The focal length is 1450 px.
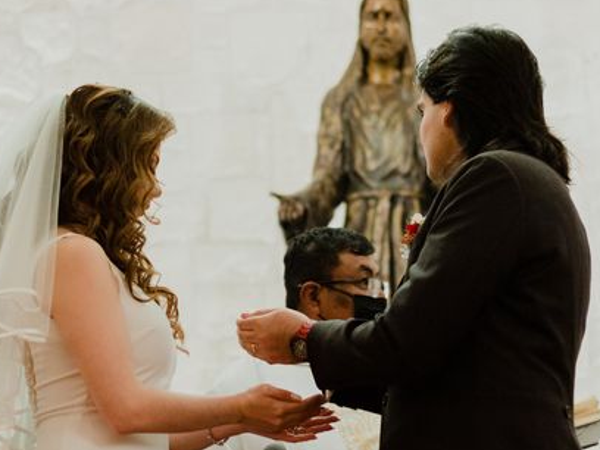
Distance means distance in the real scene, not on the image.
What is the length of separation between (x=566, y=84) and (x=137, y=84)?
2566 millimetres

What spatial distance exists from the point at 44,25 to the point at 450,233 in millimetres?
6341

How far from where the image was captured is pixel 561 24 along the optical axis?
8733 mm

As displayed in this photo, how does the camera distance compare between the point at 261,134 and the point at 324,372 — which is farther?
the point at 261,134

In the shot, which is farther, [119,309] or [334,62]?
[334,62]

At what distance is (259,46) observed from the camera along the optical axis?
29.1 feet

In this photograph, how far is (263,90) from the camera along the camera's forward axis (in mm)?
8810

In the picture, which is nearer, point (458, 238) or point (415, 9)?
point (458, 238)

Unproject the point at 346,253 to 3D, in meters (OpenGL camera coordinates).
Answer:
(0.14, -0.09, -4.49)

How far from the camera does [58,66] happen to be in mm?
8752

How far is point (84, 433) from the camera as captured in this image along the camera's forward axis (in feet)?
10.1

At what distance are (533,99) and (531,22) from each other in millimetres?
5827

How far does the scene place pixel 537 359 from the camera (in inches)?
111

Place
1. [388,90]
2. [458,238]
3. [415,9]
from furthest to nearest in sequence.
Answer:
[415,9] > [388,90] > [458,238]

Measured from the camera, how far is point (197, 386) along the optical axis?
27.6 ft

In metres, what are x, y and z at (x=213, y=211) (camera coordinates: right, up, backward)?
(-0.51, 0.08, -8.68)

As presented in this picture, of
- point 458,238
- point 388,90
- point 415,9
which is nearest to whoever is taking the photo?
point 458,238

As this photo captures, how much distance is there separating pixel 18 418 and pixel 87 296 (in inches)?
16.3

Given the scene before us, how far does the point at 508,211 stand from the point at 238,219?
5.86m

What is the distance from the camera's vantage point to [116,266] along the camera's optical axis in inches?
127

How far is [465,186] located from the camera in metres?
2.88

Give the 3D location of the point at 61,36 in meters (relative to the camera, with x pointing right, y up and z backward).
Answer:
(-1.45, 1.15, -8.78)

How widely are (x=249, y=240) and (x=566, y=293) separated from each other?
229 inches
